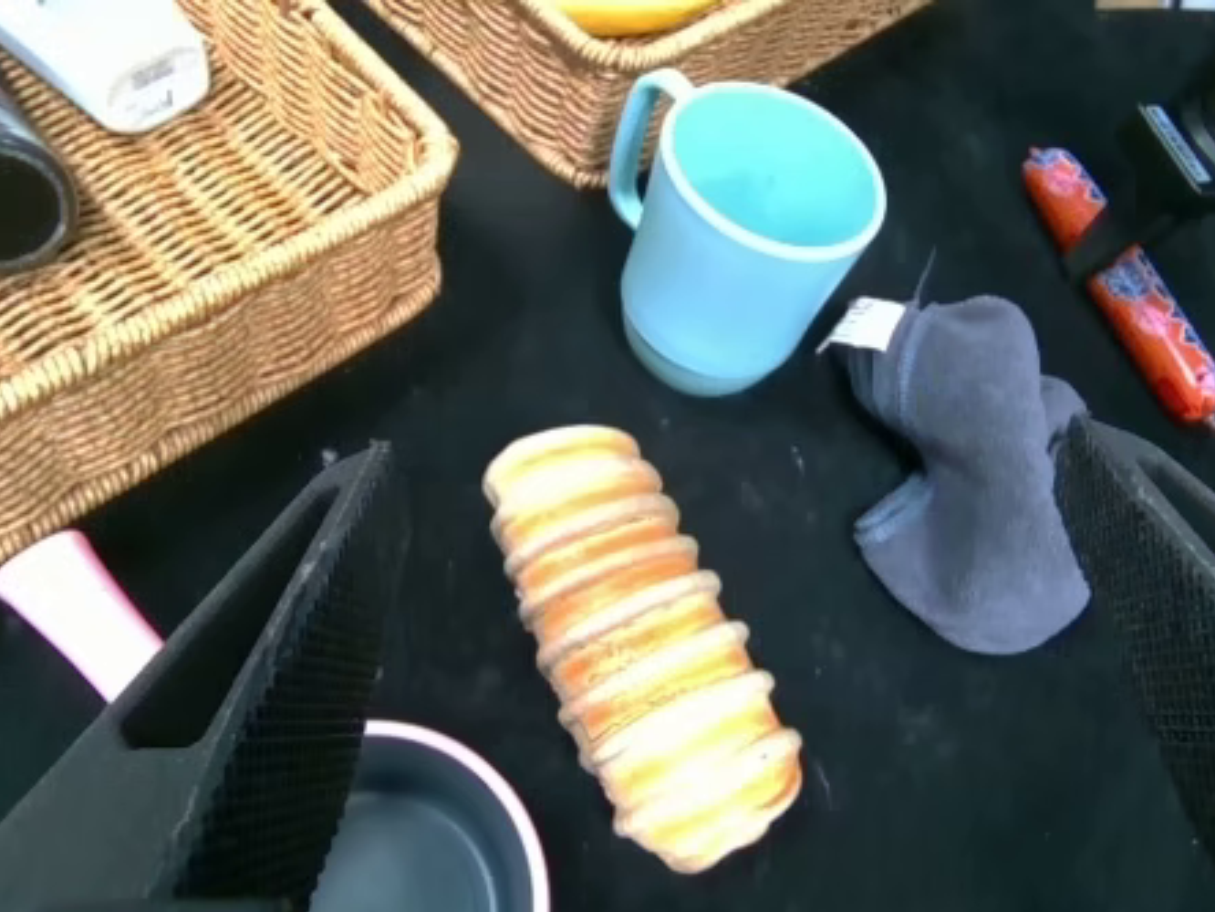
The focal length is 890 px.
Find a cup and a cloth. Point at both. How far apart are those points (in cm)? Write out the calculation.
Cup: at (715, 297), depth ≈ 30.6 cm
Cloth: at (964, 543), depth ≈ 32.9 cm
Offset in the image plane ≈ 12.8 cm
Depth offset = 32.9 − 30.6 = 2.3 cm
Distance = √(offset in the image plane² + depth offset²) = √(12.8² + 2.3²) = 13.0 cm
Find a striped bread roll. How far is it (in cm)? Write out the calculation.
Location: (685, 740)
Edges: (528, 440), (742, 844)
Size in pixels = √((742 − 528)² + (844 − 440)²) = 457 px
Actual size ≈ 14.0 cm
Depth = focal length × actual size / size in pixels = 890 × 14.0 / 457 = 27.3 cm
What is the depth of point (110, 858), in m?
0.06
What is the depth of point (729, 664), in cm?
27.1
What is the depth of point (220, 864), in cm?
6.9
